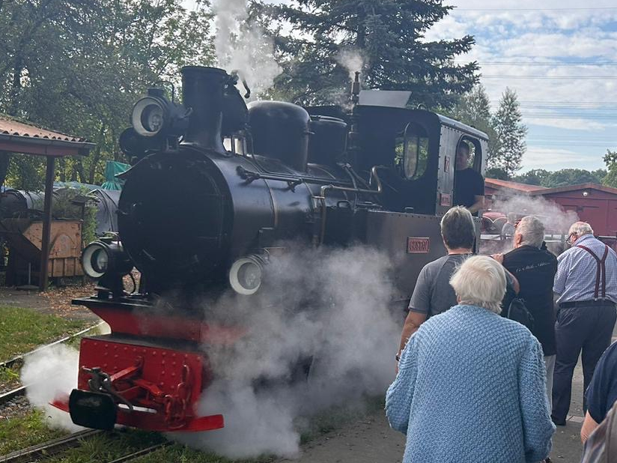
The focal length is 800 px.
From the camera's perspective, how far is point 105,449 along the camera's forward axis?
5.91m

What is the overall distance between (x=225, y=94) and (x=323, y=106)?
250cm

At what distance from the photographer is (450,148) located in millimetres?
8688

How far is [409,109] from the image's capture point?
8.39m

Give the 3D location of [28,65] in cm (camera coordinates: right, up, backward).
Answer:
(-711, 427, -2168)

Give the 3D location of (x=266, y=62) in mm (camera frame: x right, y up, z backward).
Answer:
(-576, 2392, -11491)

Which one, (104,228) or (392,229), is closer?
(392,229)

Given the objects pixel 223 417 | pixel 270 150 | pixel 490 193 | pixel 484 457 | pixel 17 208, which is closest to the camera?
pixel 484 457

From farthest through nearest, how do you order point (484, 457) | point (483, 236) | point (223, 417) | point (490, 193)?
point (490, 193) > point (483, 236) > point (223, 417) > point (484, 457)

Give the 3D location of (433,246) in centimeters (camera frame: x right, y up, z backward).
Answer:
(133, -15, -838)

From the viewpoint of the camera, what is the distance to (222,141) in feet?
20.8

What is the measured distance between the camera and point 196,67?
6.30 m

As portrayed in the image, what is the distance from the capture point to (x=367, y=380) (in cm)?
759

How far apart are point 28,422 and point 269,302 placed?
6.97 feet

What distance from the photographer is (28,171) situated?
73.0 feet

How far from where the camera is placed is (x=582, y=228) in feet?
20.3

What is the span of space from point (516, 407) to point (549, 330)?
306cm

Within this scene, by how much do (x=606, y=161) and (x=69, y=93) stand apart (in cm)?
5571

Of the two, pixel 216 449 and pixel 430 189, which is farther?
pixel 430 189

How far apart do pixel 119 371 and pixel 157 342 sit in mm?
332

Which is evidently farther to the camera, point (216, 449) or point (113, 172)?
point (113, 172)

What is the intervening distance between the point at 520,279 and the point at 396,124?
3.26 meters

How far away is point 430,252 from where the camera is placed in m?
8.33
